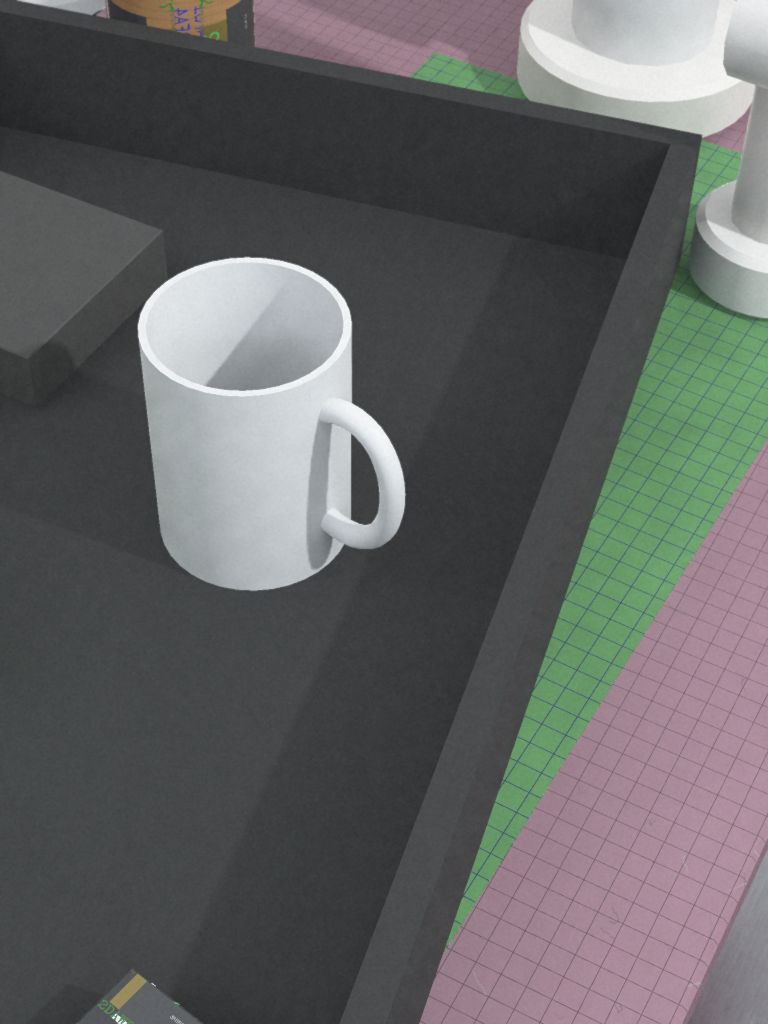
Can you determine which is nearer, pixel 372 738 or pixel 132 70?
pixel 372 738

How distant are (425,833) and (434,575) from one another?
0.617ft

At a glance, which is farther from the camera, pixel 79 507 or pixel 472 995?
pixel 79 507

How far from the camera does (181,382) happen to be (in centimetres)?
64.5

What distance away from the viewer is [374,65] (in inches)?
39.43

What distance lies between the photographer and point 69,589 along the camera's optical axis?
71.8 cm

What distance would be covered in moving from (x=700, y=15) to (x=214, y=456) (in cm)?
42.8

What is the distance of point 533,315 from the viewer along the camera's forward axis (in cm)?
84.4

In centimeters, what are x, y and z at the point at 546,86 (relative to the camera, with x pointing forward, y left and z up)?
(94.9, -8.9, 23.3)

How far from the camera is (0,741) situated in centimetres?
66.5

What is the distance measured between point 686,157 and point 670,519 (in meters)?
0.180

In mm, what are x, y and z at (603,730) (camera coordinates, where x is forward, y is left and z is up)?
(678, -86, -85)

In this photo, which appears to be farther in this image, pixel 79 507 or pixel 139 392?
pixel 139 392

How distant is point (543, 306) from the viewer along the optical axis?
0.849 m

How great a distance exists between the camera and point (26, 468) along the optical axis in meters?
0.766

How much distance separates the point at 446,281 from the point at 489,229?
1.88 inches

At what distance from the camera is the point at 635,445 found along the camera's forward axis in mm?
787
